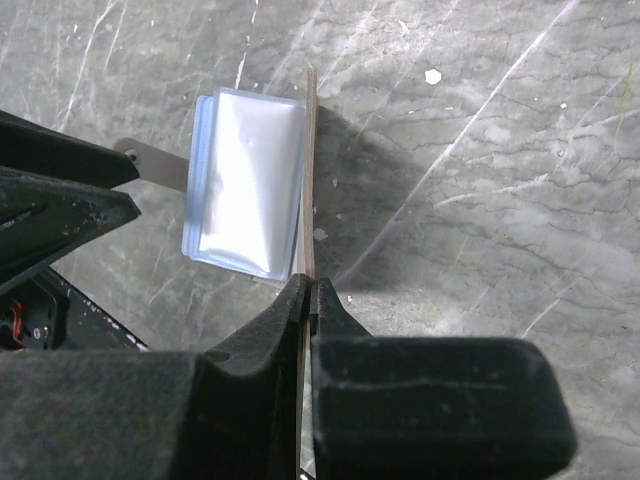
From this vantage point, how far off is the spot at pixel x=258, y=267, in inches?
7.7 in
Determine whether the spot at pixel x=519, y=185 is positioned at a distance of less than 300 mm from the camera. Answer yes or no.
yes
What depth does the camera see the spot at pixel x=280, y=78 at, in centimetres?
22.0 cm
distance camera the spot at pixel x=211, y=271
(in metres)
0.256 m
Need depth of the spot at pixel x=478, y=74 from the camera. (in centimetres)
16.8 cm
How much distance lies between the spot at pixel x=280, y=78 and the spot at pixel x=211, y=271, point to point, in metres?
0.127 m
